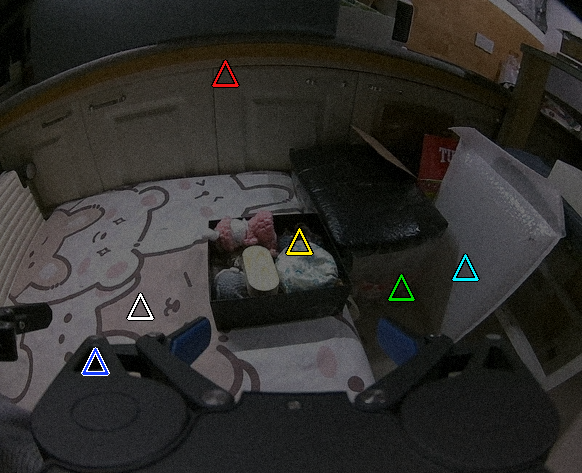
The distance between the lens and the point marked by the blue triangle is 69 mm.
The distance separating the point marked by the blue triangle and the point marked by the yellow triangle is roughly 376 mm.
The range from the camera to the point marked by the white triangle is 385 mm.
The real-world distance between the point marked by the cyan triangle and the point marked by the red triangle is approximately 670 mm.
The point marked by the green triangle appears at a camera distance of 571 mm.
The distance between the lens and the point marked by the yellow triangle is 434 mm.
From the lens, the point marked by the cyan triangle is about 485 mm away.
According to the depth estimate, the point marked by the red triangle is 498 mm from the camera.
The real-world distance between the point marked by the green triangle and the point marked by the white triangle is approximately 523 mm.
